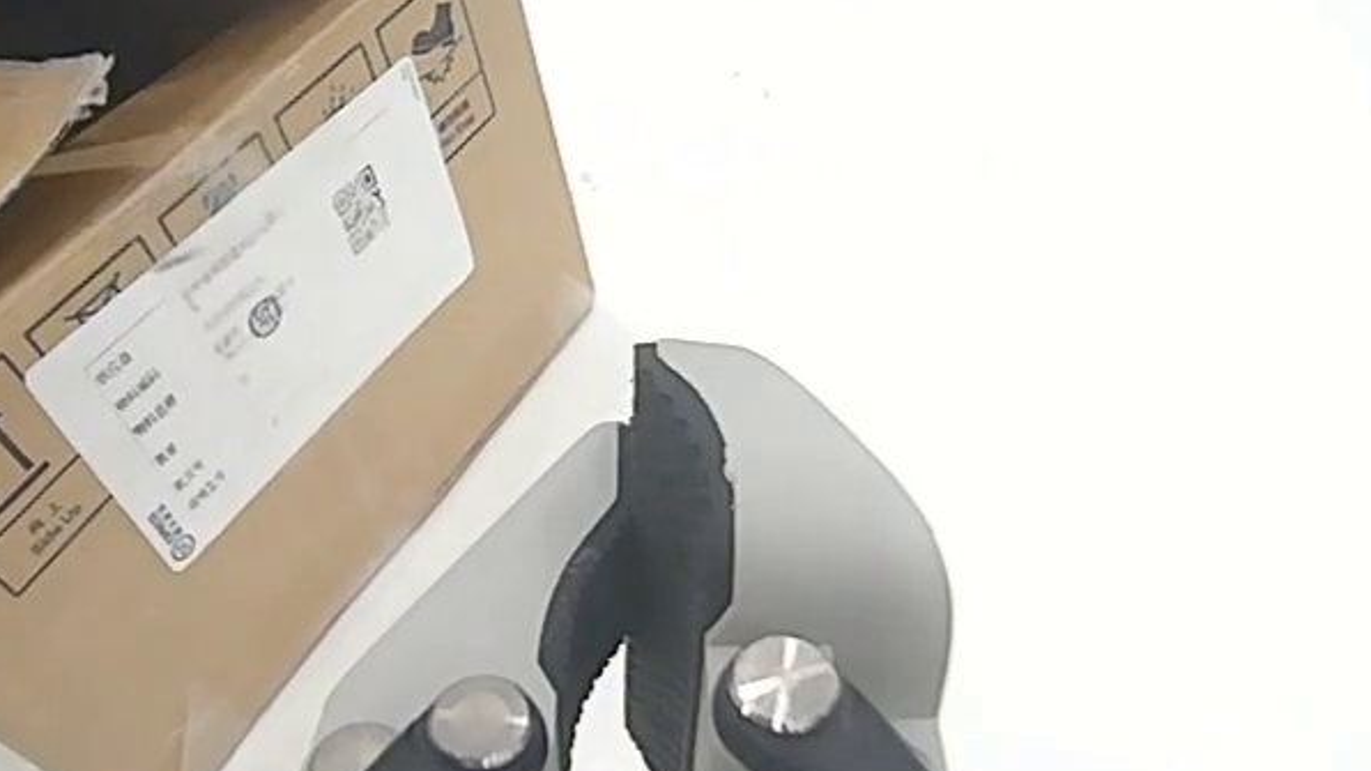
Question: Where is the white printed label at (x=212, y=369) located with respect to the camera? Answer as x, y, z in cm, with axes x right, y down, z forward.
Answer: -10.4, -1.7, 26.2

